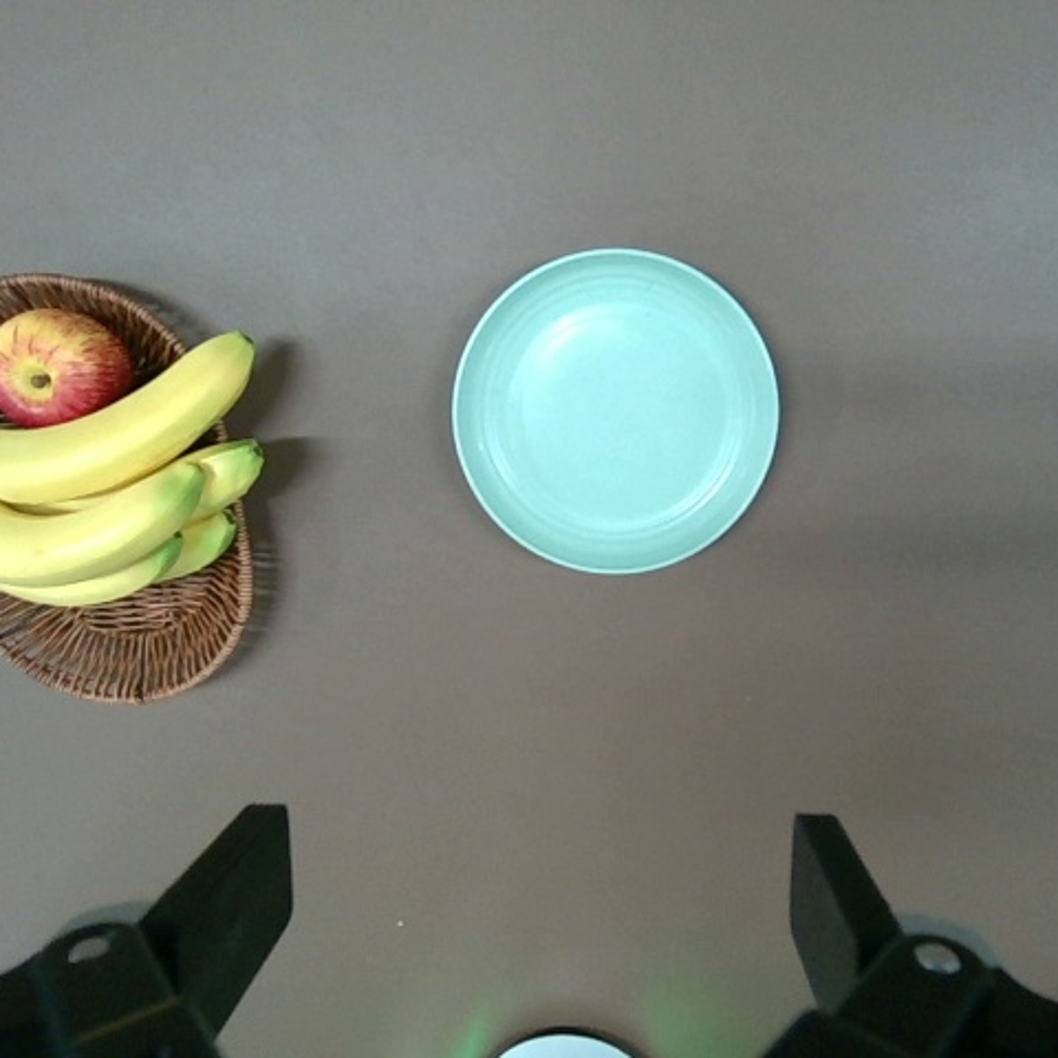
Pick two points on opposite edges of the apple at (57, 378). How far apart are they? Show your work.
True size ≈ 6.5 cm
Endpoints: (57, 309), (57, 424)
Size in the image = 424 - 309 = 115 px
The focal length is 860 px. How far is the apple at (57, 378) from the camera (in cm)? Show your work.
Distance from the camera = focal length × true size / size in the image = 860 × 6.5 / 115 = 48.6 cm
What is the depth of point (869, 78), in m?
0.489
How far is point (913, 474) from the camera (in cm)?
55.1
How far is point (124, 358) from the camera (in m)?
0.505
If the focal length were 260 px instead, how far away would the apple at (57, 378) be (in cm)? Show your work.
Distance from the camera = focal length × true size / size in the image = 260 × 6.5 / 115 = 14.7 cm
